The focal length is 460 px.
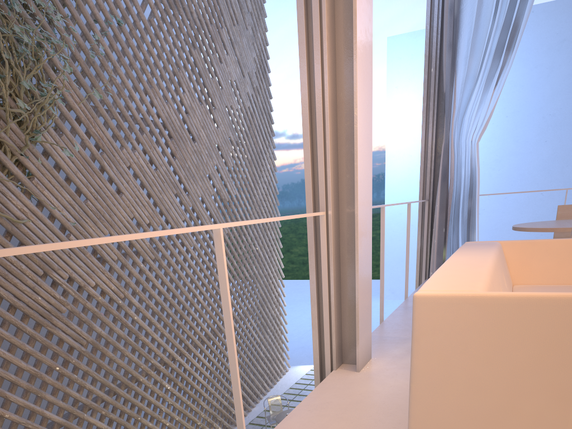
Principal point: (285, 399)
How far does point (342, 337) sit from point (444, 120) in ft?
6.08

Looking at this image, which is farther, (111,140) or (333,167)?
(111,140)

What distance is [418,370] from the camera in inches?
34.4

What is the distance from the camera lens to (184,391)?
3590 mm

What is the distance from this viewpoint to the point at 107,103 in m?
2.52

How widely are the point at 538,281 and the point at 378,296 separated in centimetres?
849

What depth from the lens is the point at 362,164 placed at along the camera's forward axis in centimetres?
129

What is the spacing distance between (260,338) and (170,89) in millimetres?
2459

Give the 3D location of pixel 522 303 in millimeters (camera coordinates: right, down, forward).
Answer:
(389, -157, 756)

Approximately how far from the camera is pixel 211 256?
3712 mm

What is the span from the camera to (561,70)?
7.02 meters

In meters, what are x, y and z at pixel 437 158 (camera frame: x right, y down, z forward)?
(0.93, -1.48, 2.83)

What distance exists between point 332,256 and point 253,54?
3988 mm

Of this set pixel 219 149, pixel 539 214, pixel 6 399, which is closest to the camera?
pixel 6 399

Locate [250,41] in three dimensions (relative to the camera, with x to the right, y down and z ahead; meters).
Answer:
(-0.32, -3.24, 4.16)

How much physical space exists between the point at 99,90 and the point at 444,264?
2.34 meters

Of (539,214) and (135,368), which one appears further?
(539,214)

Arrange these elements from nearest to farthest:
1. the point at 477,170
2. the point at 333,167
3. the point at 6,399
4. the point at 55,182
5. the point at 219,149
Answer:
the point at 333,167, the point at 6,399, the point at 55,182, the point at 477,170, the point at 219,149

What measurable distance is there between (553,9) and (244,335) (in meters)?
7.10

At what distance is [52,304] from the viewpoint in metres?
2.25

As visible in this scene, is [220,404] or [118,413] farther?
[118,413]

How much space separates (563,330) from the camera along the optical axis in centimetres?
75

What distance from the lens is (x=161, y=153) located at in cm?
299
